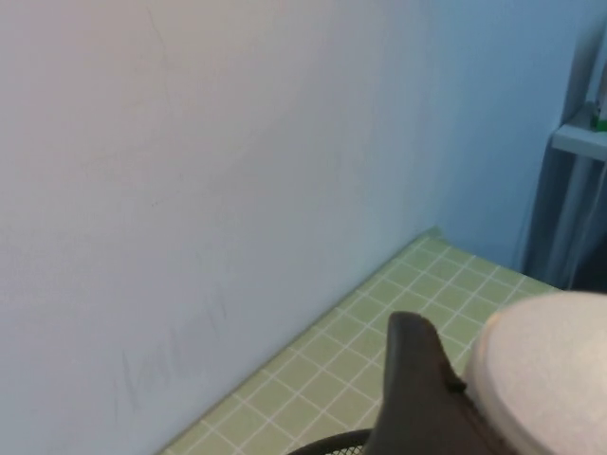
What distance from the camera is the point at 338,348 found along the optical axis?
72.3 cm

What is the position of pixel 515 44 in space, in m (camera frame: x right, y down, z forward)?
(0.311, -0.276, 0.833)

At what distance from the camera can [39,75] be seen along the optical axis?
371 millimetres

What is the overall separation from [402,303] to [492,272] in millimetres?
147

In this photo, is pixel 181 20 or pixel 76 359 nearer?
pixel 181 20

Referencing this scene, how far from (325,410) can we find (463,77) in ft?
1.524

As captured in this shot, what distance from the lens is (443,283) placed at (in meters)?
0.811

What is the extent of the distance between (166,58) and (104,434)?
352 millimetres

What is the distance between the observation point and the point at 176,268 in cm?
52.6

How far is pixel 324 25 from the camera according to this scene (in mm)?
539

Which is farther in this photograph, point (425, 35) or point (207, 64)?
point (425, 35)

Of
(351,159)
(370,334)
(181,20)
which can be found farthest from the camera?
(370,334)

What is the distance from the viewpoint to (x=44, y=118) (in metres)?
0.385

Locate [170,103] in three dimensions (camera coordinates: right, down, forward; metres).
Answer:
(-0.101, -0.103, 0.450)

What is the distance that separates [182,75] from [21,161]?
0.136 m

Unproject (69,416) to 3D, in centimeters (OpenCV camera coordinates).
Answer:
(-20.1, 15.9, 50.5)

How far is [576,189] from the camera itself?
1.181 m

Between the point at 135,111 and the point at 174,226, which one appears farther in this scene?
the point at 174,226

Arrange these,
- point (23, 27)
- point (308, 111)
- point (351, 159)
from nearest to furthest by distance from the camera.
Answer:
1. point (23, 27)
2. point (308, 111)
3. point (351, 159)

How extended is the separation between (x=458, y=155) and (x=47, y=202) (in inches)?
23.93

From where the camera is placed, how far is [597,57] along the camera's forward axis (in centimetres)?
108.0

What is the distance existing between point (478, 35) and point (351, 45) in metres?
0.261

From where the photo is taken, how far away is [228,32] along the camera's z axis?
46.3 centimetres
